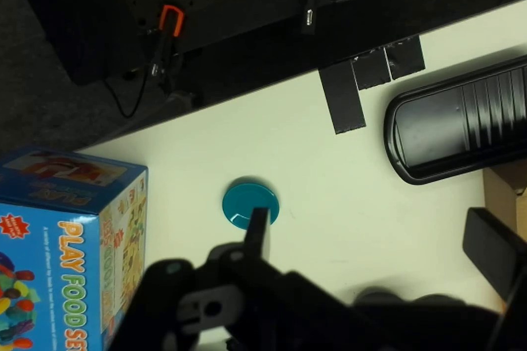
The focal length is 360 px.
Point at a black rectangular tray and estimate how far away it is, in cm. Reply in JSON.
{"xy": [432, 128], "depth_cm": 56.4}
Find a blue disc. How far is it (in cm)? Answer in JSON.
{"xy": [247, 200], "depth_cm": 62.5}
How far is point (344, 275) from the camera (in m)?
0.690
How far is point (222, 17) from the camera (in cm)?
55.1
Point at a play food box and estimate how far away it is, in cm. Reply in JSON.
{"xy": [41, 272], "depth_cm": 51.6}
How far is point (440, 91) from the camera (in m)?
0.532
